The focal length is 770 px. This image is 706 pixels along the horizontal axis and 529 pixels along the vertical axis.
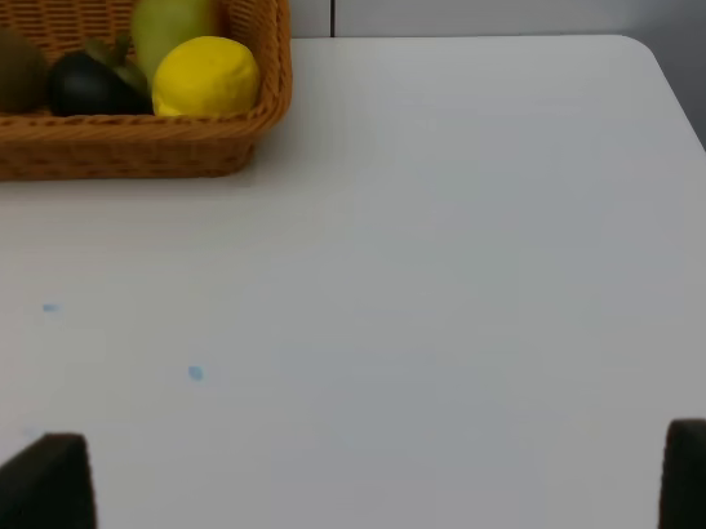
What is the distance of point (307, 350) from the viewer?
446mm

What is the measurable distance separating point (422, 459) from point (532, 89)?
35.0cm

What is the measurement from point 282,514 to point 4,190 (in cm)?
30.5

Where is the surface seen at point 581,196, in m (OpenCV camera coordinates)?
(0.159, -0.047, 0.544)

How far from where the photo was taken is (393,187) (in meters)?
0.545

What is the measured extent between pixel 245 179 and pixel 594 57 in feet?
1.065

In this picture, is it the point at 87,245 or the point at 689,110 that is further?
the point at 689,110

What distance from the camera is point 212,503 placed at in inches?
15.03

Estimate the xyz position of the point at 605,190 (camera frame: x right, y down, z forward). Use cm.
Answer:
(17.8, -5.2, 54.9)

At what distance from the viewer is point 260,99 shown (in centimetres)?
53.6

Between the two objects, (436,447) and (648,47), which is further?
(648,47)

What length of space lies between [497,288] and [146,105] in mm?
268

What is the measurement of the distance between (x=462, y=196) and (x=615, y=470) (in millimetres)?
215

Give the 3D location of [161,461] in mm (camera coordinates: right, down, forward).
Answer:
(-97, 100, 397)

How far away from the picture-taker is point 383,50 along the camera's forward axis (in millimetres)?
664

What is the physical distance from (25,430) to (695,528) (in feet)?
1.225

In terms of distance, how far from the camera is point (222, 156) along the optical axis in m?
0.521

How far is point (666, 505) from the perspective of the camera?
0.117 metres

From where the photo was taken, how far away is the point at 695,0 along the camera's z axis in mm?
665

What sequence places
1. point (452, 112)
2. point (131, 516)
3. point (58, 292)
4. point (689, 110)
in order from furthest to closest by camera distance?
point (689, 110), point (452, 112), point (58, 292), point (131, 516)

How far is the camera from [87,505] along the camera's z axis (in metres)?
0.117

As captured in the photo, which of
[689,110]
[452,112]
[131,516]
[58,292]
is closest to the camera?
[131,516]

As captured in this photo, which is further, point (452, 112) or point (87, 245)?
point (452, 112)
